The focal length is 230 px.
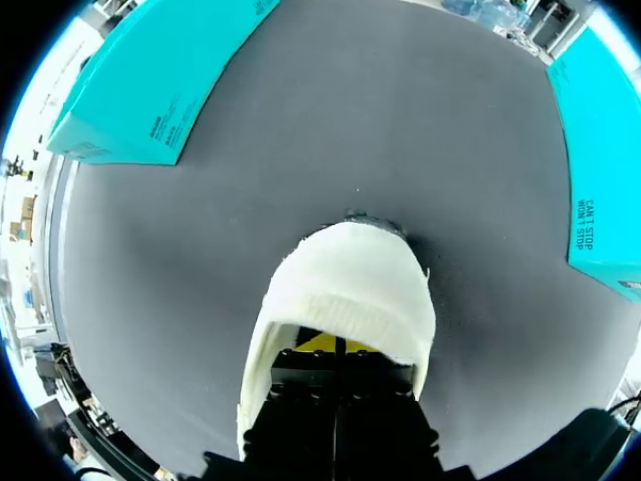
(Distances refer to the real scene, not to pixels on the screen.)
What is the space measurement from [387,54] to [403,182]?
14.3 cm

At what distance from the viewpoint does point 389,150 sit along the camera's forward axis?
6.09 inches

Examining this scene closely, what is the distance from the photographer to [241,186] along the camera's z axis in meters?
0.173

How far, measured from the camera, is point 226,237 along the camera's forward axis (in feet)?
0.570

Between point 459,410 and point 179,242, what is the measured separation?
30.7cm

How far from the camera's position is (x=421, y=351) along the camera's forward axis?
0.249 feet

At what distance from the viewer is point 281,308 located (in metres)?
0.085

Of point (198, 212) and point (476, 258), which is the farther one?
point (198, 212)

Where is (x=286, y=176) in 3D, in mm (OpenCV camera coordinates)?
(-27, -49, 167)

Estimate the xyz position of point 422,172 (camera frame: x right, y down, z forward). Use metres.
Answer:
(0.075, -0.052, 0.150)

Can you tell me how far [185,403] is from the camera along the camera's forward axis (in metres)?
0.182

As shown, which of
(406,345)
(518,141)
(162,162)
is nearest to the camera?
(406,345)

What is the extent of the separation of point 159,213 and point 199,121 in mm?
104

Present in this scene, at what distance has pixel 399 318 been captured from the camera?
0.258ft

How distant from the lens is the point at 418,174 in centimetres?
15.0

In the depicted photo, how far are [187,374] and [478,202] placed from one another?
32.4 cm

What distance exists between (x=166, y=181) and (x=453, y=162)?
270 millimetres

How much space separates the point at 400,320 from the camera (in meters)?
0.078

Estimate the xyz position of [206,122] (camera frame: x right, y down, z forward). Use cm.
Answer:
(-12.0, -12.0, 18.5)

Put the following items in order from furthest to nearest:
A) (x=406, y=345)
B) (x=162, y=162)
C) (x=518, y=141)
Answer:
(x=162, y=162)
(x=518, y=141)
(x=406, y=345)

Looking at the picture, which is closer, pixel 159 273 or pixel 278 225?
pixel 278 225

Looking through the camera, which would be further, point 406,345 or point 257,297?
point 257,297

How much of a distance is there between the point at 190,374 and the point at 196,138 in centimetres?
24.5
